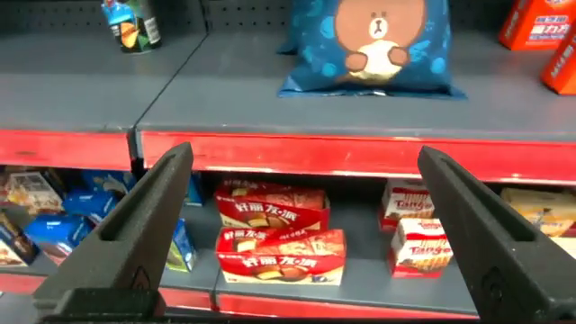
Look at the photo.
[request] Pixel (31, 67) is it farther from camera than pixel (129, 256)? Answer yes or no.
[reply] Yes.
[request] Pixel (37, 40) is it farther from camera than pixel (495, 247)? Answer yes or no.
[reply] Yes.
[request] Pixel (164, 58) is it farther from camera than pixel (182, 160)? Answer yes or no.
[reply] Yes.
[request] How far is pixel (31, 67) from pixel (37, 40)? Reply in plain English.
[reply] Taking depth into account, pixel (31, 67) and pixel (37, 40) are 13.7cm apart.
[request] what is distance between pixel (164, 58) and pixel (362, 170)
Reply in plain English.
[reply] The segment joining pixel (164, 58) and pixel (362, 170) has a length of 34.8cm.
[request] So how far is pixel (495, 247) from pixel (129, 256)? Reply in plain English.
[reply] Taking depth into account, pixel (495, 247) and pixel (129, 256) are 9.3cm apart.
